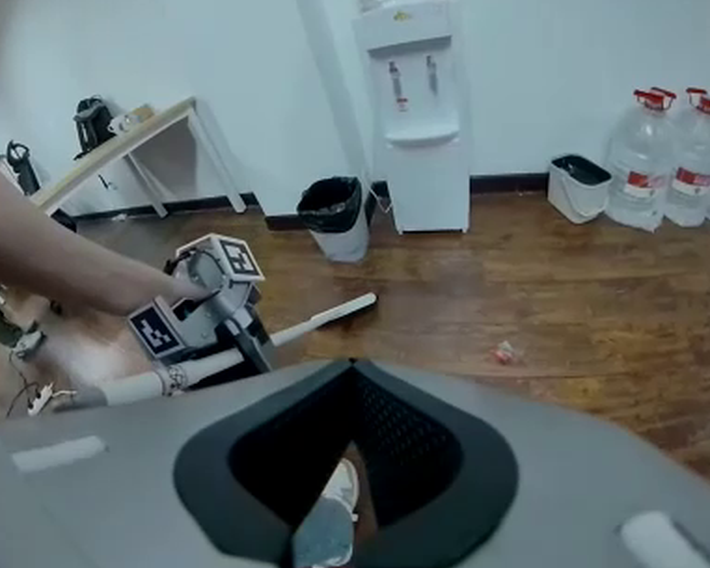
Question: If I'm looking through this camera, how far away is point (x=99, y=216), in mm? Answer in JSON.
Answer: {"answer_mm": 2481}

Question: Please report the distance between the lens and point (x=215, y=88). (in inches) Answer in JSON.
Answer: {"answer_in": 34}

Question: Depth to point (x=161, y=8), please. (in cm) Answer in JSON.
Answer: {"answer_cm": 77}

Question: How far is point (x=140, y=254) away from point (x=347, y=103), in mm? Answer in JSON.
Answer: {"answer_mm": 1743}

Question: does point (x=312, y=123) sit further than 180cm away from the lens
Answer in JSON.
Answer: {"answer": false}

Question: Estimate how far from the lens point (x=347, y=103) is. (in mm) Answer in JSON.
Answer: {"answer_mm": 978}

